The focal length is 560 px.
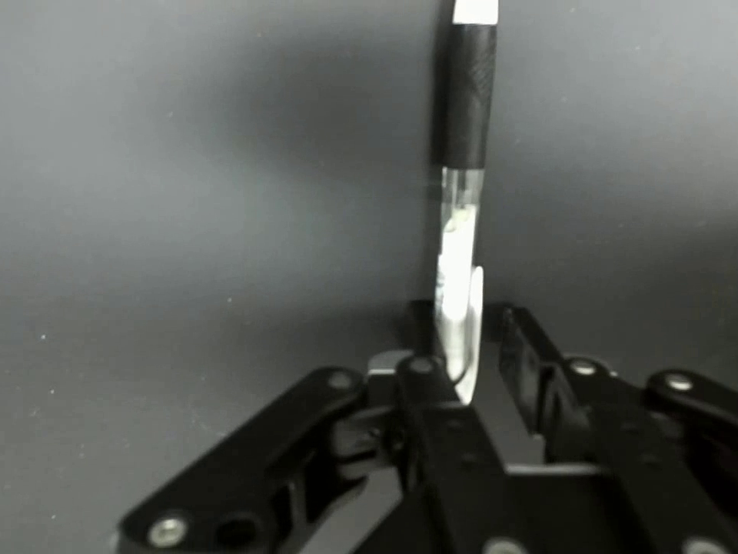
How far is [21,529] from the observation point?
187 millimetres

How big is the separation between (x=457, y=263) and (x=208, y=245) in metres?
0.069

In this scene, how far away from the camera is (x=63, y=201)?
0.151 metres

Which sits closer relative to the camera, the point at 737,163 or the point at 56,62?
the point at 56,62

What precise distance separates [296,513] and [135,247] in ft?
0.296

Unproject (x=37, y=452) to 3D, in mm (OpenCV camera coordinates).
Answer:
(-104, 55, 177)

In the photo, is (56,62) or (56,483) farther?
(56,483)

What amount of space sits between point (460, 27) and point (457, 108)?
0.019 m

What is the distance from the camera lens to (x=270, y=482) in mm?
92

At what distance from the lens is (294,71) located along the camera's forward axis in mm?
144

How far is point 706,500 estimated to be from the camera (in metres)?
0.078

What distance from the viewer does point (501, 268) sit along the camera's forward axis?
166 millimetres

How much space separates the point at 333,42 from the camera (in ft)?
0.466

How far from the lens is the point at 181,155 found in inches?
5.86

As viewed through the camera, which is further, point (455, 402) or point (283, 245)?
point (283, 245)

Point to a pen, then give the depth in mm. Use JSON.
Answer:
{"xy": [469, 108], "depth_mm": 139}

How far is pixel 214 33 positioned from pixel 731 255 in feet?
0.523

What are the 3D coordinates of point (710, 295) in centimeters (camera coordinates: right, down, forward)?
(10.5, 0.6, 17.4)
